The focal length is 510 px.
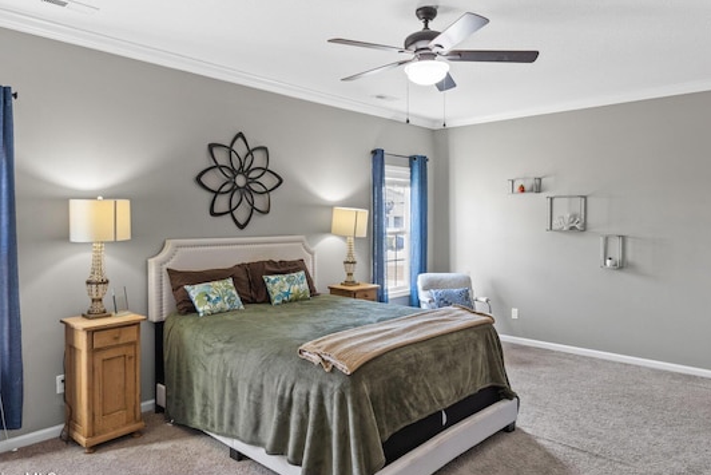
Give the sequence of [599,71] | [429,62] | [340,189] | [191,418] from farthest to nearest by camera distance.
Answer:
[340,189], [599,71], [191,418], [429,62]

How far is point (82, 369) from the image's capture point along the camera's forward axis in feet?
10.7

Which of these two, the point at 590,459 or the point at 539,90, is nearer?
the point at 590,459

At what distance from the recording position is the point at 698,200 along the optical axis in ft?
15.6

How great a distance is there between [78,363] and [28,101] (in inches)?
68.0

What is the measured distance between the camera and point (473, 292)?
6374 mm

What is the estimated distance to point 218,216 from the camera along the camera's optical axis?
445 cm

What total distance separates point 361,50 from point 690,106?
3258mm

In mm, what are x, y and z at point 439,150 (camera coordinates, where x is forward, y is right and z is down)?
(6777, 1115, -1161)

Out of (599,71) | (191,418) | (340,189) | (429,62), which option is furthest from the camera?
(340,189)

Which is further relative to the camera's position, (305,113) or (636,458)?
(305,113)

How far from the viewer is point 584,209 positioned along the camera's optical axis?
5470 millimetres

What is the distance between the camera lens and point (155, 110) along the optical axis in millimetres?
3999

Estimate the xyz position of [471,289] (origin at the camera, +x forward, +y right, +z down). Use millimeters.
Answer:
(5896, 1331, 596)

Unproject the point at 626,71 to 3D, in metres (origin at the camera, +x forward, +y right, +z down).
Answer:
(4.39, 2.37, -1.45)

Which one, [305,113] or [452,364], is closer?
[452,364]

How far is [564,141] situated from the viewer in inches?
221

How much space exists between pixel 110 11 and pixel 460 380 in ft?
10.4

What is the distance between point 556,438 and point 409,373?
1.39 meters

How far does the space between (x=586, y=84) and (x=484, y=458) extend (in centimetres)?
356

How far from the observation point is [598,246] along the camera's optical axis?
5.38 m

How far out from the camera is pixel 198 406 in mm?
3376

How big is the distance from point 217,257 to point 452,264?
3366mm
